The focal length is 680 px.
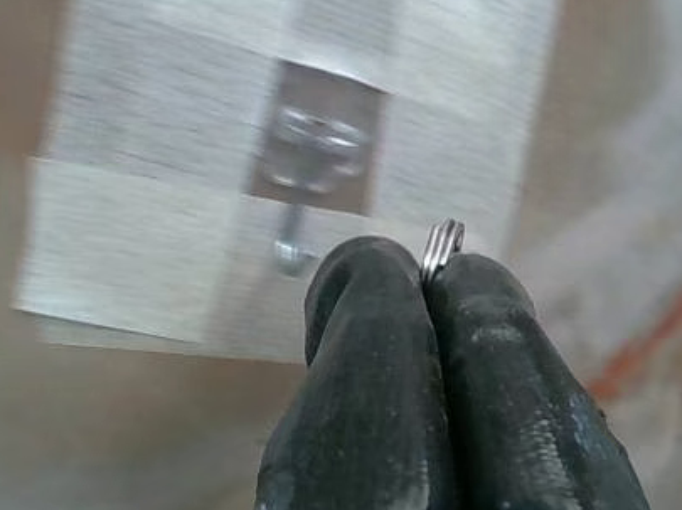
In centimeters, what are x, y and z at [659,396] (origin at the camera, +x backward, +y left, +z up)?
(-18.9, -9.1, -4.0)

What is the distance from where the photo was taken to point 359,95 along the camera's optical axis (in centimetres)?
12.6

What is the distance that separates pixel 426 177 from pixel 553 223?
0.035 meters

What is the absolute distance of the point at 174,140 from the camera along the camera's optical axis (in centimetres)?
11.8

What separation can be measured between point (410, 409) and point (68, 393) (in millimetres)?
91

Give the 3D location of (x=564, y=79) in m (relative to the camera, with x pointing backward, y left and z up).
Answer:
(-0.139, -0.047, 0.037)

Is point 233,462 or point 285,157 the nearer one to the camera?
point 285,157

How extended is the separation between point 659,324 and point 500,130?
0.079 metres

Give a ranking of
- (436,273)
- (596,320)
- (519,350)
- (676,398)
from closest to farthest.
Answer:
(519,350) → (436,273) → (596,320) → (676,398)

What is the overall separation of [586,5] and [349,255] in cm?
7.4

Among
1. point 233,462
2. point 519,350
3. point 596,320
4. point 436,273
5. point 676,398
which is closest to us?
point 519,350

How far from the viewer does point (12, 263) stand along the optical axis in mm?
117

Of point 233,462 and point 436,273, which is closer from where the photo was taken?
point 436,273

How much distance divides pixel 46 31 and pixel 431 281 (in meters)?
0.073

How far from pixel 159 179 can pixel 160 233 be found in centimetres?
1.0

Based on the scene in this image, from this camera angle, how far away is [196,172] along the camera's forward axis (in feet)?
0.399

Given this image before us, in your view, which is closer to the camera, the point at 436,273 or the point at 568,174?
the point at 436,273

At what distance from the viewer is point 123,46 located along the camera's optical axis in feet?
0.365

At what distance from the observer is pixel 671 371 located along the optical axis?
0.187 m

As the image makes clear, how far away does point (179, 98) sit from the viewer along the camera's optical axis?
0.116 metres

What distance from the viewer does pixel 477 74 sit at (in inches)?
5.20

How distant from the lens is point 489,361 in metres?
0.065

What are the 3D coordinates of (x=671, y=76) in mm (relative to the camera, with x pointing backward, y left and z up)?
(-148, -74, 40)
